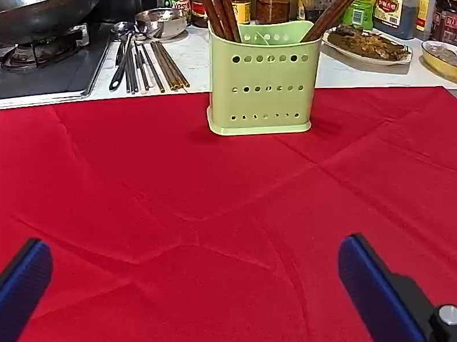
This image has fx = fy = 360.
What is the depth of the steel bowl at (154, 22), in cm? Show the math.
Physical size ≈ 11.8 cm
Edges: (135, 24), (187, 24)
Apparent size = 187 - 135 = 52 px
Distance = focal length · physical size / apparent size = 360 · 11.8 / 52 = 81.7 cm
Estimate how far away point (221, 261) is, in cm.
30.6
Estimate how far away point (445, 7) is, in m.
0.710
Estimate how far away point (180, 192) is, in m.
0.381
